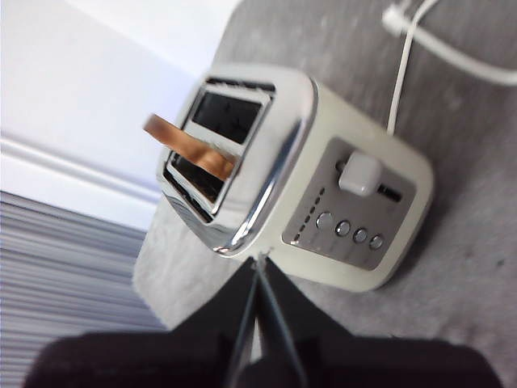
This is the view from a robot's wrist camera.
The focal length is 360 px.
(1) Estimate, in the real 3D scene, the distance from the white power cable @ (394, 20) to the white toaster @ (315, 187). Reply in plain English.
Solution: That's roughly 296 millimeters.
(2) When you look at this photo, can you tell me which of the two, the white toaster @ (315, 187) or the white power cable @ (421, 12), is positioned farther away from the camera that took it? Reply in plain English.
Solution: It would be the white power cable.
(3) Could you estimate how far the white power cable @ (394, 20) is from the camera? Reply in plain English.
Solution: I'd estimate 435 millimeters.
